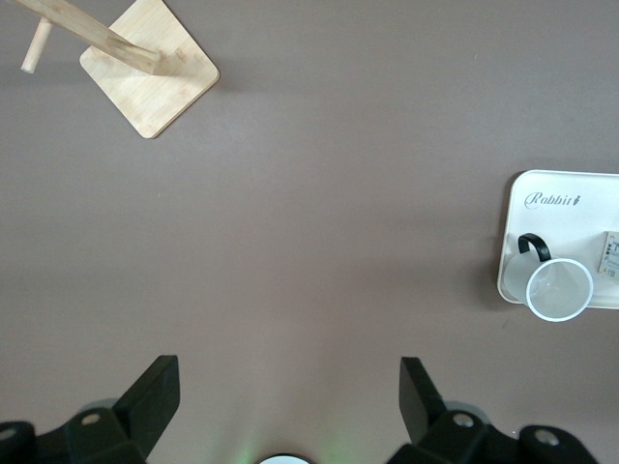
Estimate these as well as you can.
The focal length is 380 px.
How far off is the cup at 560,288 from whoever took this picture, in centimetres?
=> 60.7 centimetres from the camera.
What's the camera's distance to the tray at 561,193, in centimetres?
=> The camera is 59.9 centimetres from the tray at 561,193.
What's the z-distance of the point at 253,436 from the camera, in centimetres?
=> The camera is 69.5 centimetres from the point at 253,436.
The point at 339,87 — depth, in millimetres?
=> Roughly 583 millimetres.
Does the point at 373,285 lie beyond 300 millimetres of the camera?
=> Yes
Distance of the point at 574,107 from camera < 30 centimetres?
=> No
